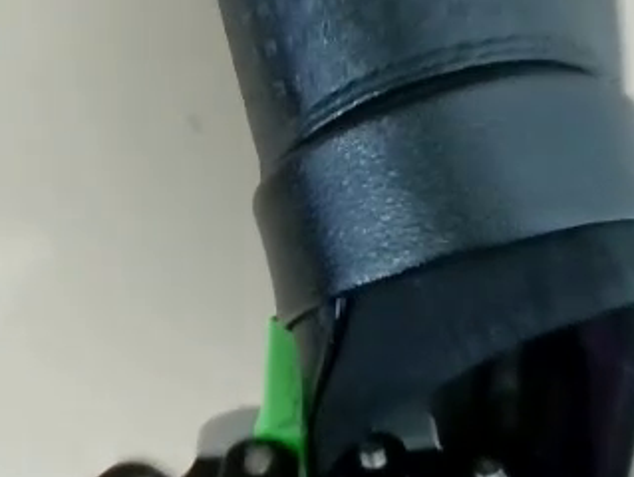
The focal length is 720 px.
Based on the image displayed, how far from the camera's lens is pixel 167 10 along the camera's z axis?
0.185 meters

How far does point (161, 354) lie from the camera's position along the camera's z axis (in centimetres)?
24.5

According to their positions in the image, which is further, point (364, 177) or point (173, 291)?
point (173, 291)

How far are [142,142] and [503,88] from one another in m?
0.134

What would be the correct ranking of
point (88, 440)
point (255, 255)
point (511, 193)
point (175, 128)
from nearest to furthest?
point (511, 193)
point (175, 128)
point (255, 255)
point (88, 440)

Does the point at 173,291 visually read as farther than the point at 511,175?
Yes

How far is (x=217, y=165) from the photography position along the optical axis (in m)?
0.211

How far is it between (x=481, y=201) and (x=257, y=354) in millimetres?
172

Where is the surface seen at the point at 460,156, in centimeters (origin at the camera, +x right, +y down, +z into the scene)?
(1.9, -1.1, 9.3)

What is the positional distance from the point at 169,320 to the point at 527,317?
165 millimetres

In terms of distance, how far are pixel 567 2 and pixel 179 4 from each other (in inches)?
4.55

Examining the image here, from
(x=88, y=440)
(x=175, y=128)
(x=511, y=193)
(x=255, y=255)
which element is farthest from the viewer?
(x=88, y=440)

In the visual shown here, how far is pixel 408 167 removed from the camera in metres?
0.095

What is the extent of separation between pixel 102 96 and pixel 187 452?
14.7 centimetres

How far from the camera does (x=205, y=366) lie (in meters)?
0.251

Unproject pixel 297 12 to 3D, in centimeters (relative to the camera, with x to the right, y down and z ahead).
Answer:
(-0.3, -3.3, 10.2)

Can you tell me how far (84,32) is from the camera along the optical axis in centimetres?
18.3

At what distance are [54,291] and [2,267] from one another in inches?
0.74

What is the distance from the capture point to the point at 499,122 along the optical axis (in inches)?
3.65

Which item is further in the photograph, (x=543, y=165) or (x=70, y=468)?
(x=70, y=468)

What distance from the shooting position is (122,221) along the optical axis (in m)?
0.216

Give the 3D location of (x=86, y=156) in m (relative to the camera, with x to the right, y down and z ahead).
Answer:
(-0.067, -0.024, 0.202)

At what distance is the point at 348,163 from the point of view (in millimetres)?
98
